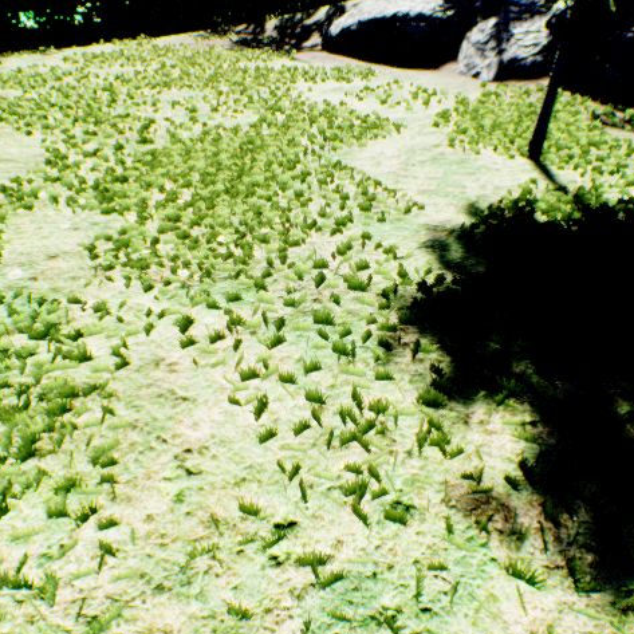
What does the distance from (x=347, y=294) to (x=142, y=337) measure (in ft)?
4.10

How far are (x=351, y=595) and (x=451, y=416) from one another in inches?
33.6

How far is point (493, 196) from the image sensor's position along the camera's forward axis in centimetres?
379

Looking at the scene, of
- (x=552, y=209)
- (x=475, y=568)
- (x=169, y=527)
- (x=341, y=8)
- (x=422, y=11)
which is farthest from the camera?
(x=341, y=8)

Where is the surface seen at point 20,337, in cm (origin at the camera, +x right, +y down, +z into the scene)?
(-168, 11, 246)

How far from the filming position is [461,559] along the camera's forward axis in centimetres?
154

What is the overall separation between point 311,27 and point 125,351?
13.0 metres

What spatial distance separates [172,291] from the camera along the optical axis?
2811 mm

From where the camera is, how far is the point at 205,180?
13.5ft

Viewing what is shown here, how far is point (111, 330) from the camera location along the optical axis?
8.23ft

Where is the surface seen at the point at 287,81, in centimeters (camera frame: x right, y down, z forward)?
(-54, -433, 767)

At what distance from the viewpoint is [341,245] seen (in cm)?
305

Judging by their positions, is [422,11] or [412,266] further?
[422,11]

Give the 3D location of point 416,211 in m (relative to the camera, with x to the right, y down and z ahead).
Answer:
(0.85, -0.91, 3.61)

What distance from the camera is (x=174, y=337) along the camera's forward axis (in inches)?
97.3

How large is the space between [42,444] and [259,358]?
3.35 feet

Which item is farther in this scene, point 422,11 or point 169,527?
point 422,11

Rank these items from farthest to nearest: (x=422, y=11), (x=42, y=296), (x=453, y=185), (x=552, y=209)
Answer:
(x=422, y=11) → (x=453, y=185) → (x=552, y=209) → (x=42, y=296)

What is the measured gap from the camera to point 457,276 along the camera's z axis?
2738 mm

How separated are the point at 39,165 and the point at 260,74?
16.9 ft

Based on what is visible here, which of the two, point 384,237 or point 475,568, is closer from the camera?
point 475,568

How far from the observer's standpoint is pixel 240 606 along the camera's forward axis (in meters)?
1.38

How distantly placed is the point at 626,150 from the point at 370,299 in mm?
3971
